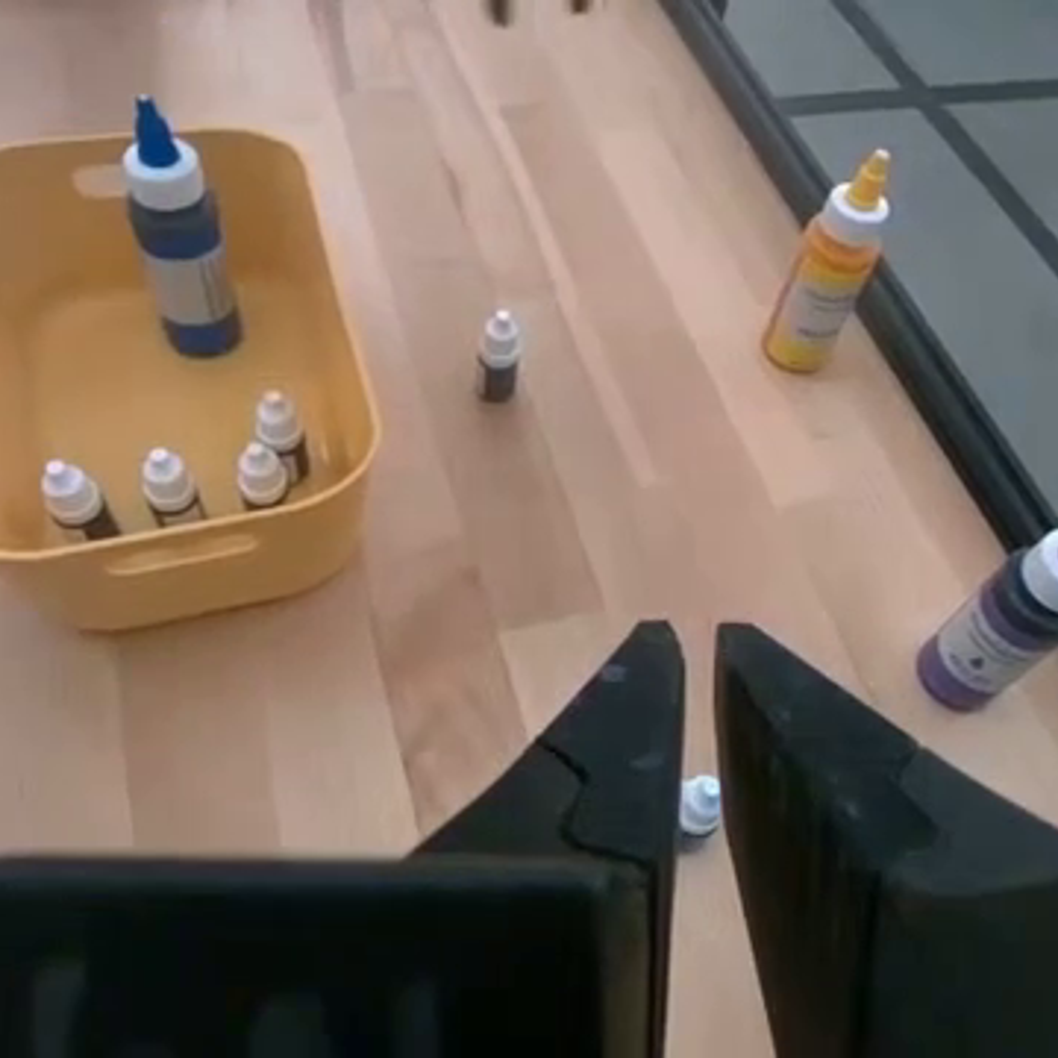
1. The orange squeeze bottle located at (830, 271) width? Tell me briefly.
Somewhere near 37mm.
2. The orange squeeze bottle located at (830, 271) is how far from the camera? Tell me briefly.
It's 440mm away.
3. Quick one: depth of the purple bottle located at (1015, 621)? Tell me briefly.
Close to 344mm.
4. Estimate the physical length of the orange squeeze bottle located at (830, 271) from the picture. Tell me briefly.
113mm or so.
